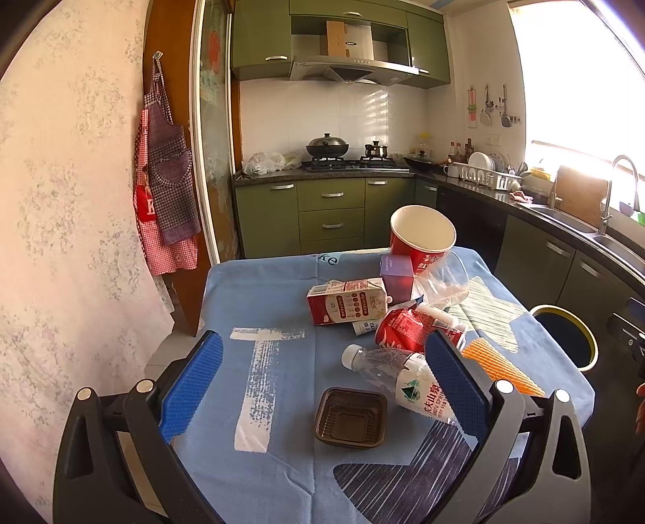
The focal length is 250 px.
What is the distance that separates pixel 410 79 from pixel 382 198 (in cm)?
116.4

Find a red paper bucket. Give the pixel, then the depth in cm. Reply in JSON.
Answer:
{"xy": [421, 238], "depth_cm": 45.9}

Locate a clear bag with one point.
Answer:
(448, 280)

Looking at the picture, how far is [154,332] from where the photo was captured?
919 mm

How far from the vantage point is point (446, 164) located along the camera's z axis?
1573mm

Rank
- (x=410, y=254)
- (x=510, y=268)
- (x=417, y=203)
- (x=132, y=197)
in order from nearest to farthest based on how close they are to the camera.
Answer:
(x=410, y=254) → (x=132, y=197) → (x=510, y=268) → (x=417, y=203)

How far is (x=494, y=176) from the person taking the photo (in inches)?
44.75

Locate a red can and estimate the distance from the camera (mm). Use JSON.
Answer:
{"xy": [403, 329], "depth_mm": 292}

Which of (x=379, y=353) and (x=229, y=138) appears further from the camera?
(x=229, y=138)

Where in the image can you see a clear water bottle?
[399,379]

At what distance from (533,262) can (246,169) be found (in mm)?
1823

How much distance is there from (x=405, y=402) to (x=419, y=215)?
37.3cm

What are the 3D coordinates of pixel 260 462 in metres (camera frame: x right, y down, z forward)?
(-0.061, 0.201, 0.189)

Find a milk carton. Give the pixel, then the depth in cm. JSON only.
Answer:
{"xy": [347, 300], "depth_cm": 36.0}

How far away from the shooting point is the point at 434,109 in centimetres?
178.0

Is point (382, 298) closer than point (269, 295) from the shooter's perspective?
Yes

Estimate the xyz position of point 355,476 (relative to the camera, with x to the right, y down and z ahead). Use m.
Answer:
(0.034, 0.205, 0.174)

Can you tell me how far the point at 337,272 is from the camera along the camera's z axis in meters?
0.510

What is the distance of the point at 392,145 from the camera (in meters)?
2.010

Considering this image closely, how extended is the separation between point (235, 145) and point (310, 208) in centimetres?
78.1

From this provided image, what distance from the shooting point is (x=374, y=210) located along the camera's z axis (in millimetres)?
1713

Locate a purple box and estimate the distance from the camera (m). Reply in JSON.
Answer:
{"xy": [397, 274], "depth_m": 0.370}

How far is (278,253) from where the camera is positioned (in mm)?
1739
